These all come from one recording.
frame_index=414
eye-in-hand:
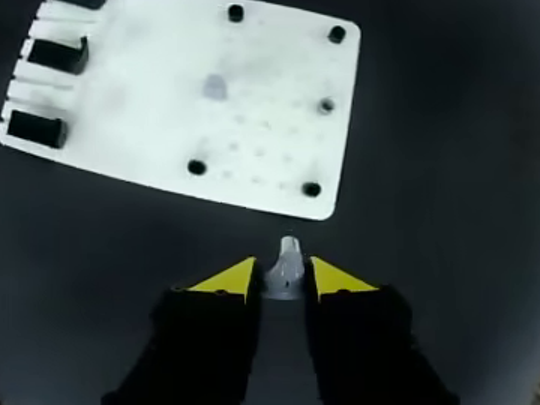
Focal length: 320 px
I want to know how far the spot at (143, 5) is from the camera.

Roughly 20.8 centimeters.

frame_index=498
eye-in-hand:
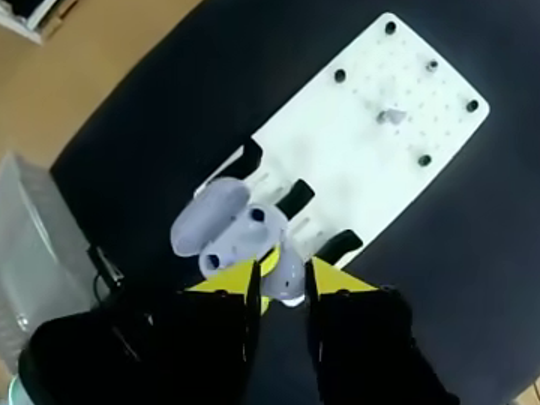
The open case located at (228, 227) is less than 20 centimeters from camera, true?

Yes.

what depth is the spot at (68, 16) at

Roughly 131.9 centimeters from the viewpoint.

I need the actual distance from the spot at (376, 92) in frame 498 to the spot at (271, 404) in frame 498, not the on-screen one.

roughly 37.7 centimeters

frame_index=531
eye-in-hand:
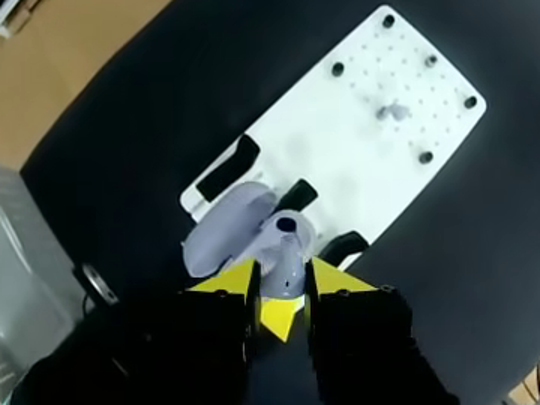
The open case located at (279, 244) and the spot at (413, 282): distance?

~23.0 centimeters

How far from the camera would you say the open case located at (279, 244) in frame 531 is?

Approximately 11.8 centimeters.

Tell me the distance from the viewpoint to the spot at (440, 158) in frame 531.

The spot at (440, 158) in frame 531 sits about 27.6 centimeters away.

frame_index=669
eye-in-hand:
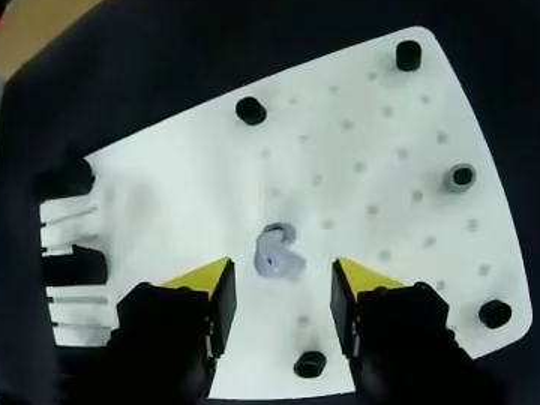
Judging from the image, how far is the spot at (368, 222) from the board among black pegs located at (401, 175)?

Approximately 2.5 centimeters.

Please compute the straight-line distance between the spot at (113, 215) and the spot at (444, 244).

roughly 18.1 centimeters

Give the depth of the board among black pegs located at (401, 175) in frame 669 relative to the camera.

Close to 12.8 centimeters.

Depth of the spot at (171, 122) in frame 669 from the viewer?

17.5 centimeters.

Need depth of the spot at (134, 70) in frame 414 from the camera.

Looks like 21.1 centimeters.

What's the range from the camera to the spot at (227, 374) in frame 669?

Somewhere near 14.5 centimeters.

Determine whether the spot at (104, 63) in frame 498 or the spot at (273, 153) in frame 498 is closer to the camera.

The spot at (273, 153) in frame 498.

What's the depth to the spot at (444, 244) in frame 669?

Close to 11.9 centimeters.

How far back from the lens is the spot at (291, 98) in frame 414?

Maybe 22.1 centimeters.

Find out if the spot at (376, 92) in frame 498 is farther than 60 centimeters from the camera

No.

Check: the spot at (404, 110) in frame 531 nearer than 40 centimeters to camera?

Yes.

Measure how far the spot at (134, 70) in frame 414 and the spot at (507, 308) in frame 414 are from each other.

Around 41.2 centimeters.

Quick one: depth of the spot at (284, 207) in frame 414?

22.5 centimeters from the camera.

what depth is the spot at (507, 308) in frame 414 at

Approximately 25.1 centimeters.

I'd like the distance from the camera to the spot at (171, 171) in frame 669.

Roughly 17.0 centimeters from the viewpoint.

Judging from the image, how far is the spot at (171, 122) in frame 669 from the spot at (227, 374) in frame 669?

Roughly 14.2 centimeters in a straight line.

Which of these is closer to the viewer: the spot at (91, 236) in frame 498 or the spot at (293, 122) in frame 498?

The spot at (293, 122) in frame 498.

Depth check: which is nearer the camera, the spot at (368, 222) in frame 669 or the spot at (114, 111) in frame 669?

Looks like the spot at (368, 222) in frame 669.

